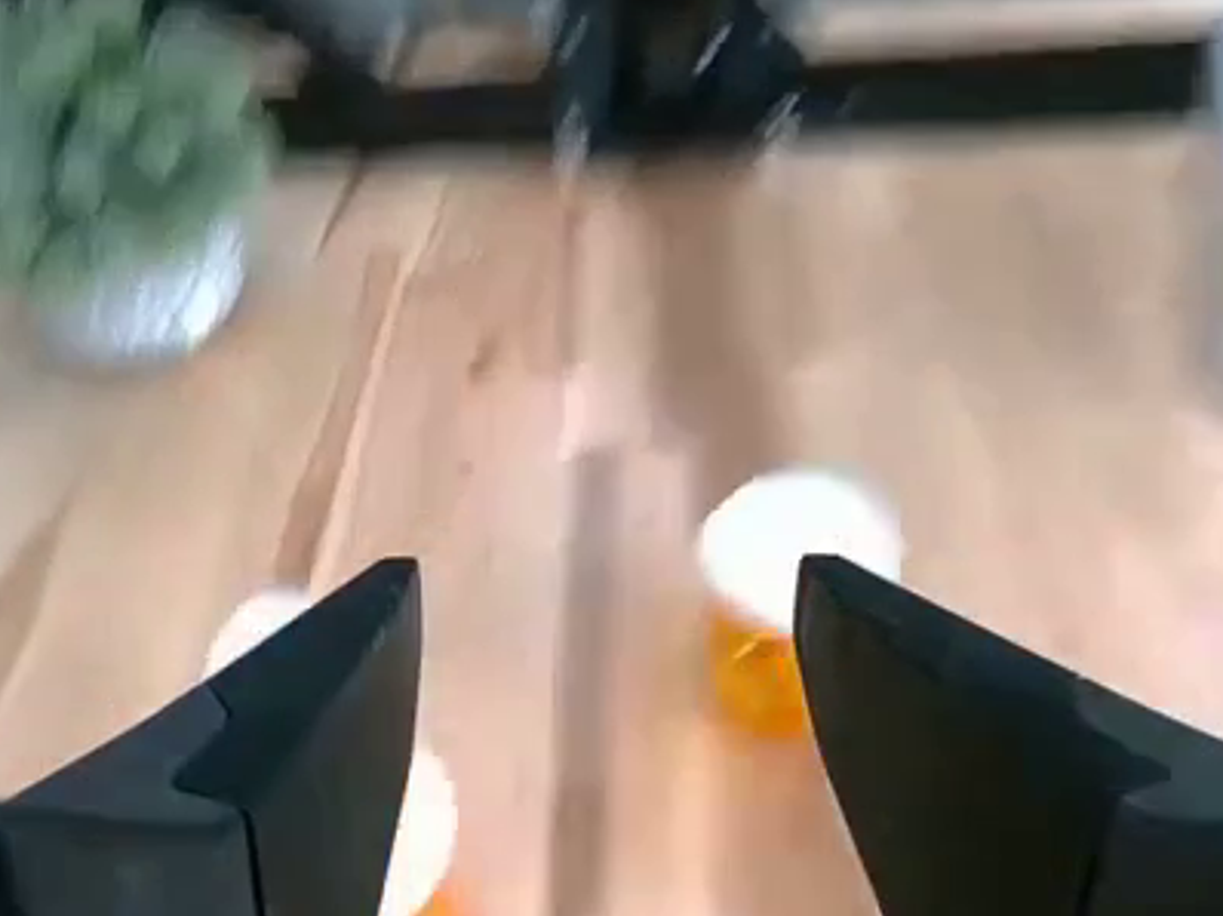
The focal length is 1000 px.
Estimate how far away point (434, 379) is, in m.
0.416
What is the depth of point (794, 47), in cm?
53.8
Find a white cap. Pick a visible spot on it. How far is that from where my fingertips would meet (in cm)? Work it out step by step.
Where the fingertips would meet: at (629, 596), depth ~ 10.9 cm
White cap: at (803, 511), depth ~ 26.3 cm
Forward = object depth - fingertip depth = 26.3 - 10.9 = 15.4 cm
Right of the fingertips ~ 6.1 cm
Down from the fingertips ~ 0.4 cm
Straight-line distance = sqrt(forward**2 + right**2 + down**2) = sqrt(15.4**2 + 6.1**2 + 0.4**2) = 16.6 cm
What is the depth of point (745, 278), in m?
0.447
